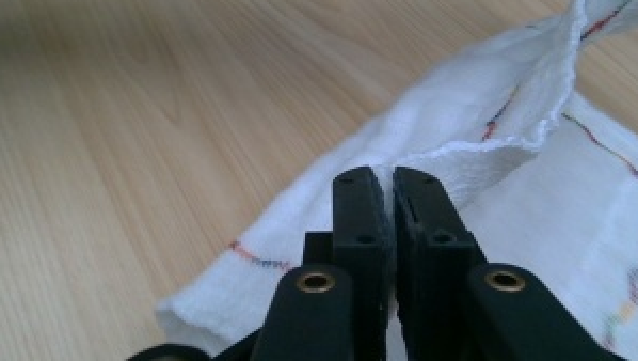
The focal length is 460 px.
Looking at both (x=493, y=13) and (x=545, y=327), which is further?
(x=493, y=13)

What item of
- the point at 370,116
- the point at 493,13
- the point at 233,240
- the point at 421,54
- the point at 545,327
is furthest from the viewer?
the point at 493,13

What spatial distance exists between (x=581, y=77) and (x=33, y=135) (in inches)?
12.52

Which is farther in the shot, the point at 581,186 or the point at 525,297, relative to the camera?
the point at 581,186

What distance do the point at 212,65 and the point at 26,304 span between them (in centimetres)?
14.7

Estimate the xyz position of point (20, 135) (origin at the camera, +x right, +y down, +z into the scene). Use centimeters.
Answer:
(-13.7, -2.1, 21.9)

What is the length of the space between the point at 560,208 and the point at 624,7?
98 mm

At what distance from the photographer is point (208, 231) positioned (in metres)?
0.20

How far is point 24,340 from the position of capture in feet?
0.56

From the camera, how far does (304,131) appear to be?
240 mm

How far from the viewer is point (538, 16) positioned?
0.33m

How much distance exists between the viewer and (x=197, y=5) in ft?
0.95

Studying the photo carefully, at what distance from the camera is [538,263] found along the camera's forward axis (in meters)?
0.21

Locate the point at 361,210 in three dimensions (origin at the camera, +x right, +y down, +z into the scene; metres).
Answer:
(0.008, 0.006, 0.087)

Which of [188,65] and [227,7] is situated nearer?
[188,65]

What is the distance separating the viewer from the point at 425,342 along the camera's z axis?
0.257ft

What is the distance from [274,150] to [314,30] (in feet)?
0.33

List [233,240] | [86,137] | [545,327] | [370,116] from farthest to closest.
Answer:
[370,116] > [86,137] > [233,240] > [545,327]

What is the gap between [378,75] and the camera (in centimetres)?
27.1

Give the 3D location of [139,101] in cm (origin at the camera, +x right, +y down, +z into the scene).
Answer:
(-9.1, -4.0, 23.9)

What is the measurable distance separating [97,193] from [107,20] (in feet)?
0.40

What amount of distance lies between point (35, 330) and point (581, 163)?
0.27 m

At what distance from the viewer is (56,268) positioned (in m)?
0.19
